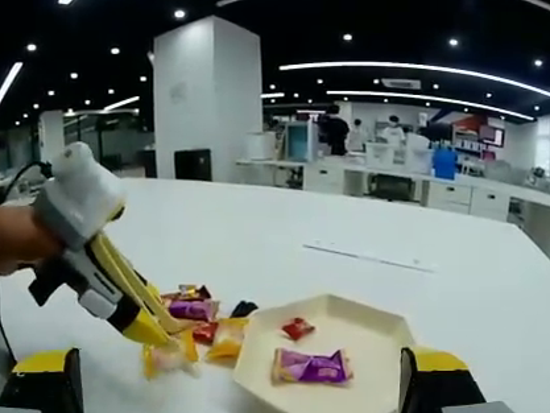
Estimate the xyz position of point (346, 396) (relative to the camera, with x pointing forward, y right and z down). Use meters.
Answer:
(0.224, 0.077, 0.185)

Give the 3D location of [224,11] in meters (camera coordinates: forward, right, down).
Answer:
(2.895, -0.549, -2.528)

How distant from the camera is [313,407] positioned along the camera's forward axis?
0.212 metres

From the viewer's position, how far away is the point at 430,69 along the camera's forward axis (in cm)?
422.5

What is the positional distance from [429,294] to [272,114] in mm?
5869

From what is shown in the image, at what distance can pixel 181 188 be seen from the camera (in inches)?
55.08

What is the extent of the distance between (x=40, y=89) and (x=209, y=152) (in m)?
4.327

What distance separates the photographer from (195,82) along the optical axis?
278.9 cm

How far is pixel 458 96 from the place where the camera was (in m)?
5.143

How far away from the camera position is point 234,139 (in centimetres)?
313.8

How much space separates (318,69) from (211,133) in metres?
3.599

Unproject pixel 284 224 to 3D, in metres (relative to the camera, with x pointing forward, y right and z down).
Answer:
(0.791, 0.026, 0.052)

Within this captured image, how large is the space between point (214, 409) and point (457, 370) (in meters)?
0.231

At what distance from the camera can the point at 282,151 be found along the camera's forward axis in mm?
2916

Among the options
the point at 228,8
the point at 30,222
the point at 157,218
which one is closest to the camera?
the point at 30,222

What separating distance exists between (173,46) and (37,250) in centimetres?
346.8

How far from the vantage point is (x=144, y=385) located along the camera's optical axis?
0.224 meters

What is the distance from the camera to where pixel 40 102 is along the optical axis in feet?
13.675

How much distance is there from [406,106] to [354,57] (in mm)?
1935

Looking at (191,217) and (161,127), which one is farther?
(161,127)

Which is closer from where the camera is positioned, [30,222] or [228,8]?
[30,222]

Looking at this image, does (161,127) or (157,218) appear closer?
(157,218)

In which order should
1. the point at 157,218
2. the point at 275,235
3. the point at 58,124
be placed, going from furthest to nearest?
the point at 58,124
the point at 157,218
the point at 275,235
